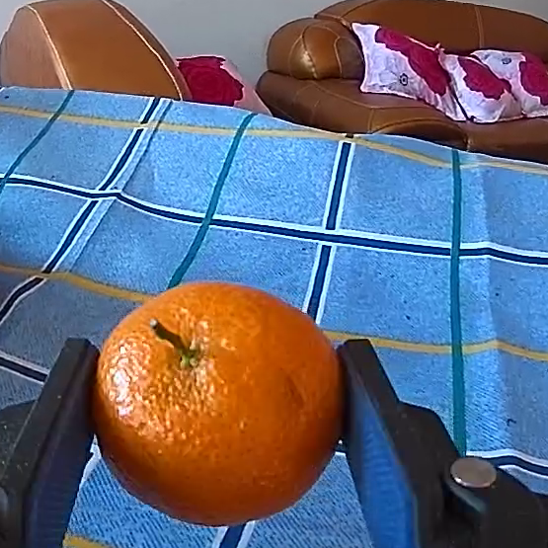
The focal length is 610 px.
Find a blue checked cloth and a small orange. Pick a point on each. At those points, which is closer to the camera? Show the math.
Blue checked cloth: at (372, 232), depth: about 35.8 cm
Small orange: at (218, 388), depth: about 9.4 cm
Comparison: 9.4 < 35.8
Answer: small orange
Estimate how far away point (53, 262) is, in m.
0.354
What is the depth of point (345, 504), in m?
0.196
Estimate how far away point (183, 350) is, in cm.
9.9
